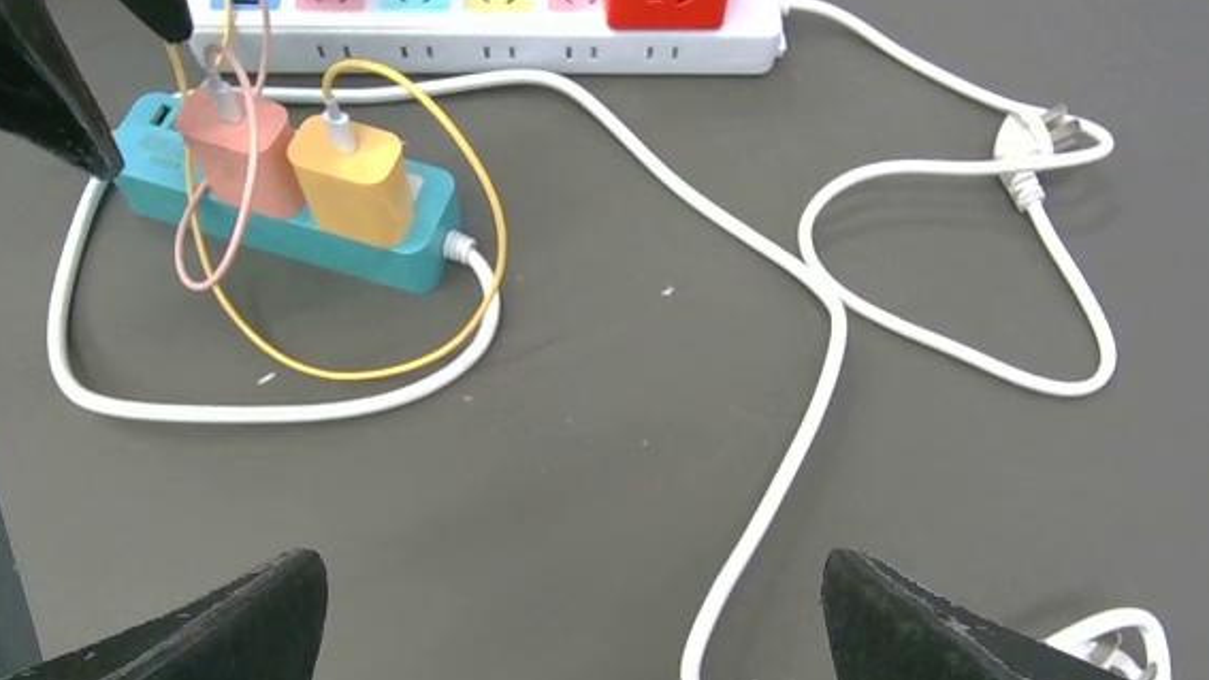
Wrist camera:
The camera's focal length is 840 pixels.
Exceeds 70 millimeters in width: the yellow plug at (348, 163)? No
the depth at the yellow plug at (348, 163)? 324 millimeters
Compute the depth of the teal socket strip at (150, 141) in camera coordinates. 377 millimeters
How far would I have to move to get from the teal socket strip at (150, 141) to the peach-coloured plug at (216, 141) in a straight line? 74 millimeters
